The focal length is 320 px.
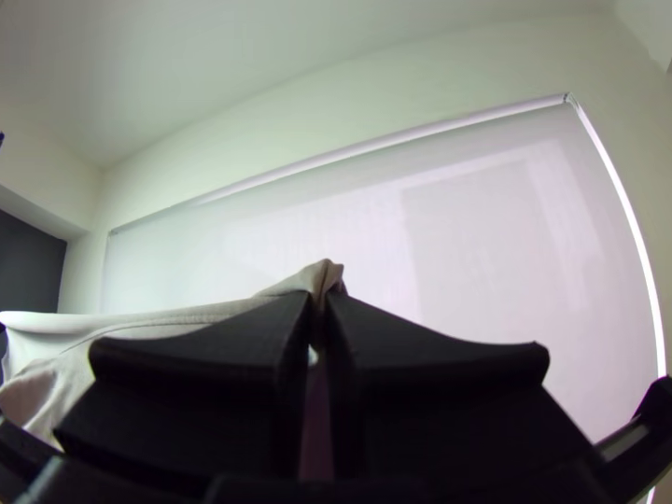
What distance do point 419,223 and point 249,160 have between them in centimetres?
56.5

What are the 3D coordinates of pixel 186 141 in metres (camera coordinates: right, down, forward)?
(-0.593, -0.428, 1.116)

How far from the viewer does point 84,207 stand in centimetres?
125.8

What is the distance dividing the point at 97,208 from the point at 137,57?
2.723ft

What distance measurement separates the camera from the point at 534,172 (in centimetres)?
67.8

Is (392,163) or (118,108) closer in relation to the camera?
(392,163)

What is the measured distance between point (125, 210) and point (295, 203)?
0.837 meters

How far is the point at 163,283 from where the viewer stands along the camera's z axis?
965 mm

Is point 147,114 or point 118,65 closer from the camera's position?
point 118,65

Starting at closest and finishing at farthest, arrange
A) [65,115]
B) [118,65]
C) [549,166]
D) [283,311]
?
[283,311] → [549,166] → [118,65] → [65,115]

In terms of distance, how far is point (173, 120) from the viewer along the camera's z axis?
1.099 meters

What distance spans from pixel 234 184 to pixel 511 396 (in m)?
0.997

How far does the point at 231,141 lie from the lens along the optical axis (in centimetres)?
101.5

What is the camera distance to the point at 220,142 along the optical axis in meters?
1.038

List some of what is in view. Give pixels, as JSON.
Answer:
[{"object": "t-shirt", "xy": [142, 323]}]

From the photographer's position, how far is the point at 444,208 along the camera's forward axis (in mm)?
738

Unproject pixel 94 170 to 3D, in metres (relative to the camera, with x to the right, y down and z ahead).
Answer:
(-1.292, -0.400, 1.321)

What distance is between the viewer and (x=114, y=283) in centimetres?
106.9
